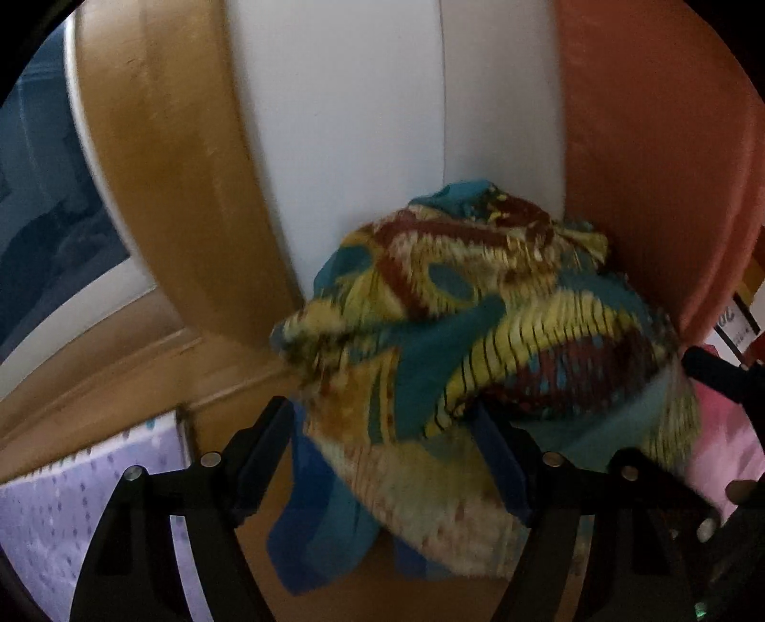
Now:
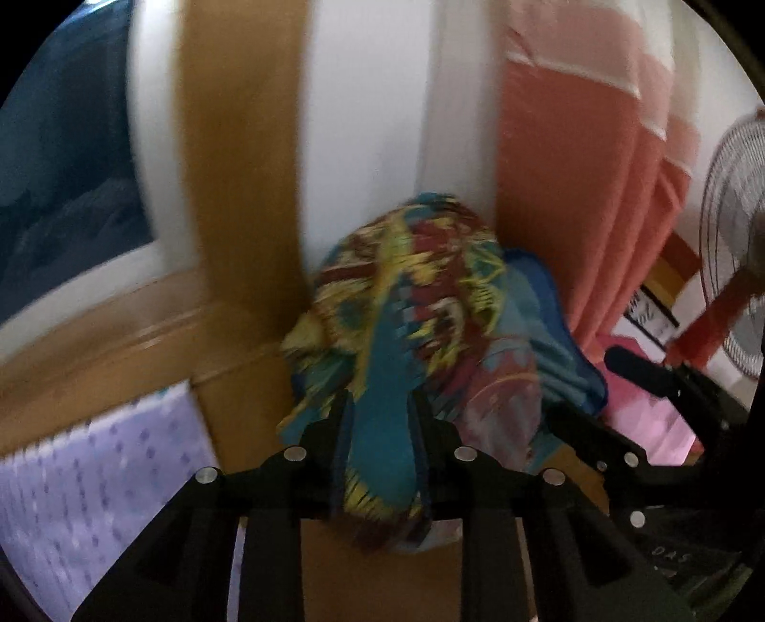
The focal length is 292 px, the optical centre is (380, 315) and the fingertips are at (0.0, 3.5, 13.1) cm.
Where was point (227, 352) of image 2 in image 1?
[216, 378]
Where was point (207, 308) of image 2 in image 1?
[187, 332]
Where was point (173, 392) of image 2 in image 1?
[162, 422]
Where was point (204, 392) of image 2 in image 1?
[197, 421]
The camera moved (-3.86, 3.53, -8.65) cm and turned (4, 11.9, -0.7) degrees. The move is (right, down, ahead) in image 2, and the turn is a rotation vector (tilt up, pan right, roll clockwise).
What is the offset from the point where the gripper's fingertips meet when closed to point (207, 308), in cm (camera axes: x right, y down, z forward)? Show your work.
In image 1: (187, 332)
Lens distortion: too large to triangulate
Estimated depth ≈ 26.9 cm
Right of the camera ≈ -18.2 cm
Down from the camera ≈ -0.8 cm
From the fingertips = (right, down, depth) - fingertips = (-18.2, -0.8, 26.9) - (0.0, 3.5, 13.1) = (-18.2, -4.3, 13.8) cm
Between the fingers? no
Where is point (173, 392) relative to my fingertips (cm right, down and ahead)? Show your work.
In image 1: (162, 422)
Lens distortion: too large to triangulate
Estimated depth ≈ 25.3 cm
Right of the camera ≈ -22.7 cm
Down from the camera ≈ 8.4 cm
From the fingertips = (right, down, depth) - fingertips = (-22.7, 8.4, 25.3) - (0.0, 3.5, 13.1) = (-22.7, 4.9, 12.2) cm
Between the fingers? no
